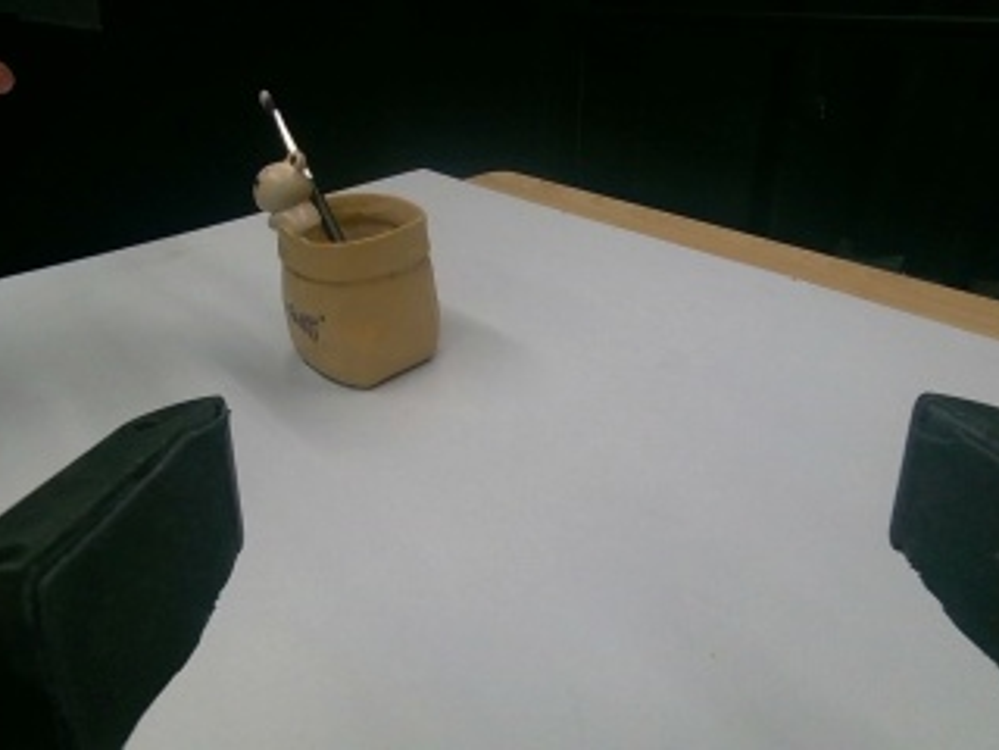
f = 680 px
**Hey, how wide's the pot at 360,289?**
~7.2 centimeters

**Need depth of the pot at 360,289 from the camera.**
~31.6 centimeters

